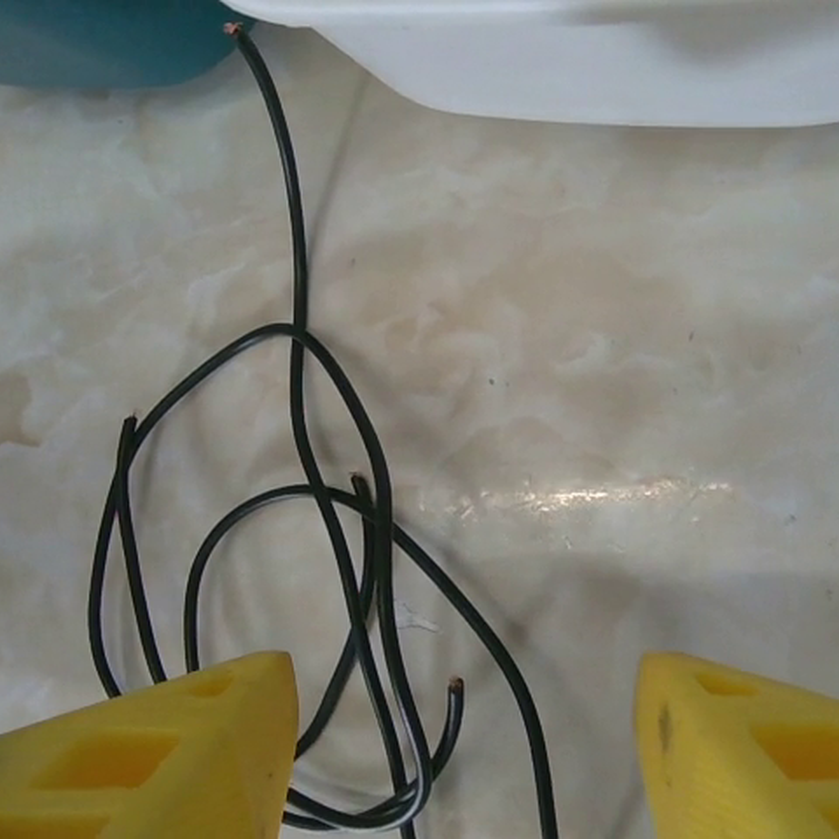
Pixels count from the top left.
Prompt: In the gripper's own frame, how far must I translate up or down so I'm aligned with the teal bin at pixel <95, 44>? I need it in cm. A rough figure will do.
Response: Up 8 centimetres

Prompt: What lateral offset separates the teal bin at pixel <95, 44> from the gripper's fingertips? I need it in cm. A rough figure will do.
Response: Left 9 centimetres

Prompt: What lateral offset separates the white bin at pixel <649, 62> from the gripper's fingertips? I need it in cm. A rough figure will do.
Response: Right 3 centimetres

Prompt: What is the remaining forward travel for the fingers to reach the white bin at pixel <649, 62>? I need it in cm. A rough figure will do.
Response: ~5 centimetres

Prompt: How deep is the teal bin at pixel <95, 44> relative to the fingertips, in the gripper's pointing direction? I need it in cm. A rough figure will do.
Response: ~12 centimetres

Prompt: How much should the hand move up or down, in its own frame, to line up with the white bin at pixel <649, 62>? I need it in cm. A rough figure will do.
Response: Up 8 centimetres

